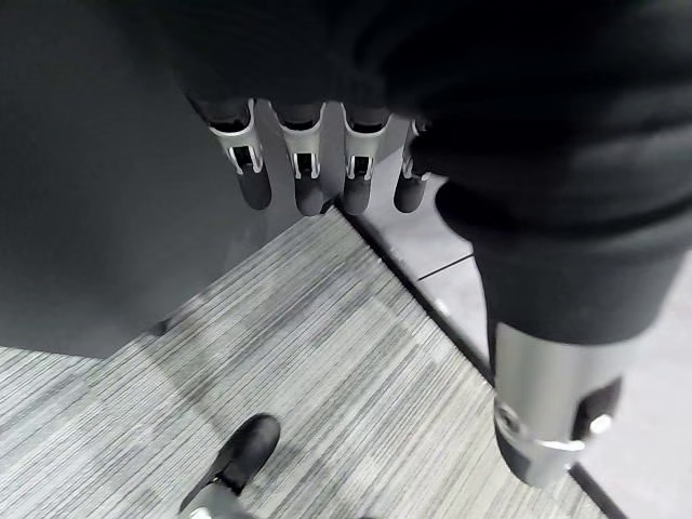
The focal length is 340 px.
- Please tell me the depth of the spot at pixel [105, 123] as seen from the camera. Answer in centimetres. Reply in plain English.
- The spot at pixel [105, 123] lies at roughly 12.8 centimetres from the camera.
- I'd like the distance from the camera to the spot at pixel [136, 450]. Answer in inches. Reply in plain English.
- The depth of the spot at pixel [136, 450] is 19.5 inches.
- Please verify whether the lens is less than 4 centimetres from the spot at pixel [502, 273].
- no
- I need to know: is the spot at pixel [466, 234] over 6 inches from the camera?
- no
